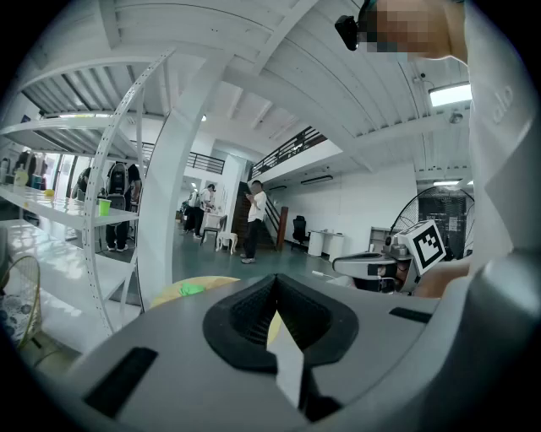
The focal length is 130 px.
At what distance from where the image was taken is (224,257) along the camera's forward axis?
2.378 meters

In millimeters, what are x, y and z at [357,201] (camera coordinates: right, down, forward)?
(2350, -317, 3127)

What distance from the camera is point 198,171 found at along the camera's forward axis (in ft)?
19.645

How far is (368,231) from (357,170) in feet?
5.829

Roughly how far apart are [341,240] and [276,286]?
3.699 m

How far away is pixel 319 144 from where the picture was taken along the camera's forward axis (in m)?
2.935

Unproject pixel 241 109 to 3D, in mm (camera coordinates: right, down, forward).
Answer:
(-1562, -5342, 5411)

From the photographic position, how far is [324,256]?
3.514 meters

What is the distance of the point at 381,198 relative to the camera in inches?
101.85

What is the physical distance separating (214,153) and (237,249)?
587.3cm

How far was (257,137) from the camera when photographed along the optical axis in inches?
271.22

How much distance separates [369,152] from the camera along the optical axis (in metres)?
2.258

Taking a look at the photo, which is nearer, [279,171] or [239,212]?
[239,212]

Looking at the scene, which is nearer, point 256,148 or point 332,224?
point 332,224

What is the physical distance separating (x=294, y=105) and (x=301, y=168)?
7.396ft

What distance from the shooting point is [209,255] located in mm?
2360

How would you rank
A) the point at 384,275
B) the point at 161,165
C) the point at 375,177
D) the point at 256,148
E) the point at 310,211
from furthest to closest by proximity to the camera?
the point at 256,148 > the point at 310,211 > the point at 375,177 > the point at 161,165 > the point at 384,275

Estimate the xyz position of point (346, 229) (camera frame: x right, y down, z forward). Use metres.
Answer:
(2.088, 0.461, 3.275)

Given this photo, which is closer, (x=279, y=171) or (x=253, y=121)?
(x=279, y=171)

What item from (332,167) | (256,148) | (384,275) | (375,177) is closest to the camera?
(384,275)

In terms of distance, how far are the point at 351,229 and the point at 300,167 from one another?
225.2cm

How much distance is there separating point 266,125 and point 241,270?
733.9 centimetres

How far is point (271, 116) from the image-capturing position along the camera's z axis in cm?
563.1
